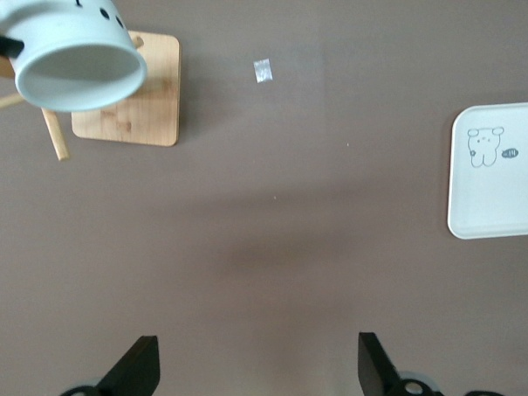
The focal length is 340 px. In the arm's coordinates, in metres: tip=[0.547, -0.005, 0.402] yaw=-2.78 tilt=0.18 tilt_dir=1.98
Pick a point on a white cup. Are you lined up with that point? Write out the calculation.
White cup: at (78, 61)
Going straight down, the gripper lands at: (273, 185)
Gap right in the picture ≈ -0.171 m
Gap up in the picture ≈ 0.159 m
Picture right, in the arm's axes = (cos(yaw), sin(yaw)) = (cos(-2.78), sin(-2.78)) = (-0.935, -0.354)
Picture up, in the arm's axes = (-sin(yaw), cos(yaw)) = (0.354, -0.935)
Move = gap right * picture right + gap up * picture up = -0.171 * (-0.935, -0.354) + 0.159 * (0.354, -0.935) = (0.216, -0.088) m
New position = tip + move = (0.547, -0.005) + (0.216, -0.088) = (0.763, -0.093) m
Distance to move = sqrt(0.216^2 + (-0.088)^2) = 0.233 m
Lined up (within 0.02 m)? 0.233 >= 0.02, so no
